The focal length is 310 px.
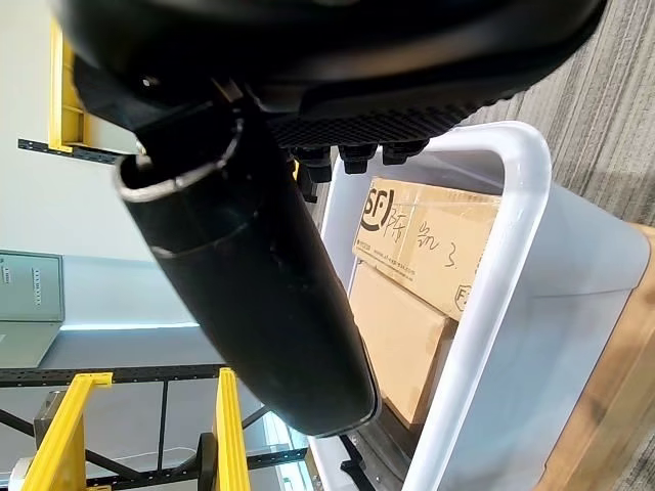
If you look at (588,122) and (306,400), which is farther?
(588,122)

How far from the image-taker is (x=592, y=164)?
0.576 m

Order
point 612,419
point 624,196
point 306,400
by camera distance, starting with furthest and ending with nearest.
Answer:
point 624,196
point 612,419
point 306,400

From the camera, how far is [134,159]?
50 mm

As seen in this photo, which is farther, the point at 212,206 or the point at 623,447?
the point at 623,447

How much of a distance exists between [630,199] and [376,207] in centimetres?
43.8

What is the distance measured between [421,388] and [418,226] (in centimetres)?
20.8

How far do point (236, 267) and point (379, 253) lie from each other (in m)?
0.431

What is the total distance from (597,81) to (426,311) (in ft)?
1.944

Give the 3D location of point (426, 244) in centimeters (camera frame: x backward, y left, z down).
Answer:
(-38.4, -12.5, -1.2)

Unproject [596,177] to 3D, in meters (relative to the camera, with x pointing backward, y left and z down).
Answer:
(-0.567, -0.501, -0.142)

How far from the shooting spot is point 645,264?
0.355 metres

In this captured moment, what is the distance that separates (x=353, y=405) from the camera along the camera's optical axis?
3.07 inches

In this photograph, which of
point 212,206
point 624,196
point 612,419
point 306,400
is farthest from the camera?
point 624,196

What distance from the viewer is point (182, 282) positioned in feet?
0.182

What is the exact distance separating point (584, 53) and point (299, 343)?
85.3cm

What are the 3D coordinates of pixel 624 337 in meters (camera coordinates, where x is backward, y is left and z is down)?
(-0.350, -0.344, 0.096)

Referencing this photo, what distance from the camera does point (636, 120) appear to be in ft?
1.692

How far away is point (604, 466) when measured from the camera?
0.379m

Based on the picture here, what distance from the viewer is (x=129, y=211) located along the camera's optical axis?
0.049m

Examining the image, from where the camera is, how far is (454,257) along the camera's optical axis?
0.343 m
